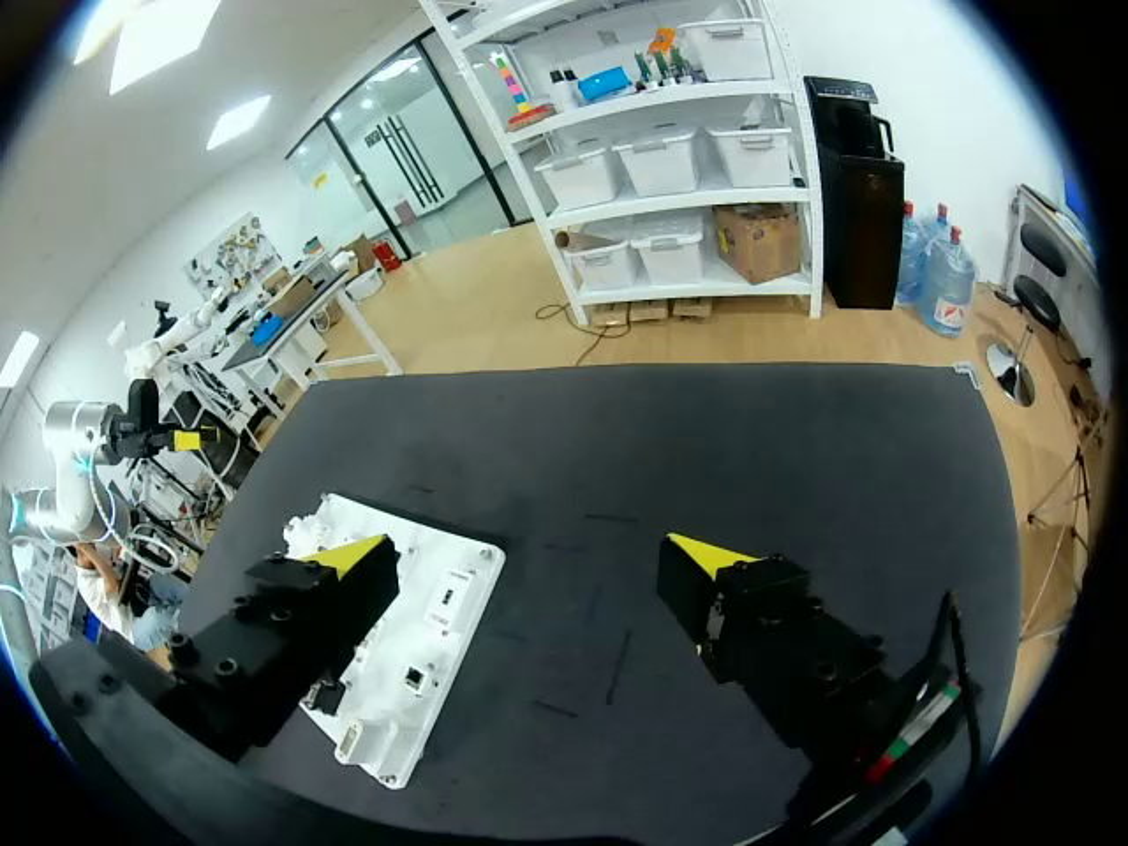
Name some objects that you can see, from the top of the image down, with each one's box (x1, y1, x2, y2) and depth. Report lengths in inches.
- white storage bin: [707, 120, 791, 187]; 34.0 in
- white storage bin: [613, 123, 698, 197]; 40.0 in
- white storage bin: [534, 141, 619, 210]; 47.0 in
- white metal shelf: [546, 171, 811, 229]; 40.6 in
- brown cardboard box: [714, 204, 800, 284]; 43.9 in
- white storage bin: [631, 212, 703, 286]; 51.6 in
- white storage bin: [564, 219, 642, 291]; 58.5 in
- brown cardboard box: [344, 234, 377, 273]; 129.5 in
- white metal shelf: [578, 254, 813, 305]; 53.0 in
- brown cardboard box: [268, 277, 317, 319]; 60.2 in
- brown cardboard box: [673, 298, 712, 319]; 57.9 in
- brown cardboard box: [629, 300, 670, 323]; 61.0 in
- brown cardboard box: [590, 303, 629, 328]; 65.9 in
- white plastic panel: [286, 495, 506, 790]; 9.5 in

